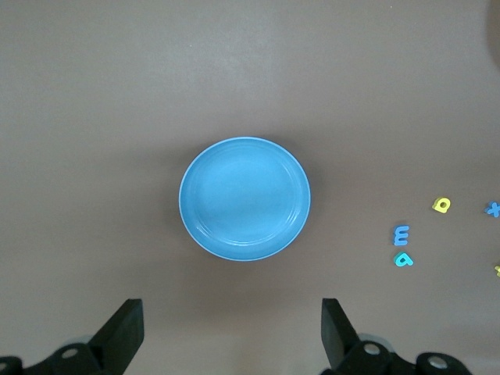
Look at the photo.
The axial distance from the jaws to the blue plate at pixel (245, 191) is 31.1 cm.
